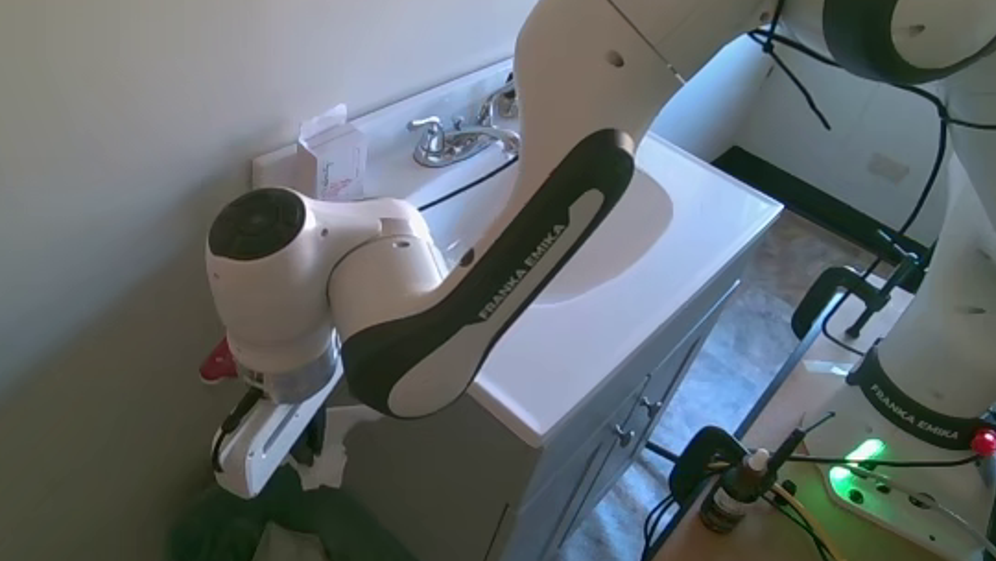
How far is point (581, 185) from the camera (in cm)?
45.4
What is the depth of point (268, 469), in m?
0.639
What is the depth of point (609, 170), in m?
0.457
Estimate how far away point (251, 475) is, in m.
0.612
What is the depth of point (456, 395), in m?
0.523
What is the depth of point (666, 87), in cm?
46.9
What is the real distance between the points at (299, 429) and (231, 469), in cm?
8.3
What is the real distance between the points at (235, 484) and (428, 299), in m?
0.261
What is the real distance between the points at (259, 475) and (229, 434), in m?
0.066
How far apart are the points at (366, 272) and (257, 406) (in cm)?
16.8
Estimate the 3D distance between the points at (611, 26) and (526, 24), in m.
0.067
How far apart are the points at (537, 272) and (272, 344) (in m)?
0.211
